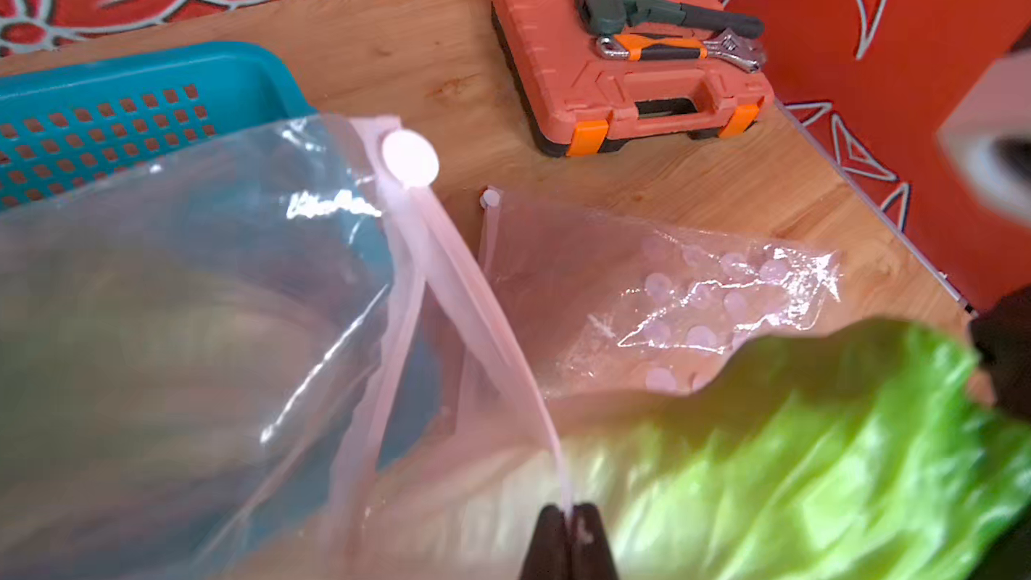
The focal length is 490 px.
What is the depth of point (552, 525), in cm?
8.5
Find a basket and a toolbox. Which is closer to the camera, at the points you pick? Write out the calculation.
Basket: pixel (54, 88), depth: about 25.8 cm
Toolbox: pixel (626, 79), depth: about 46.4 cm
Depths: 25.8 < 46.4
Closer to the camera: basket
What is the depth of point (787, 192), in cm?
54.1
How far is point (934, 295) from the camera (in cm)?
53.3
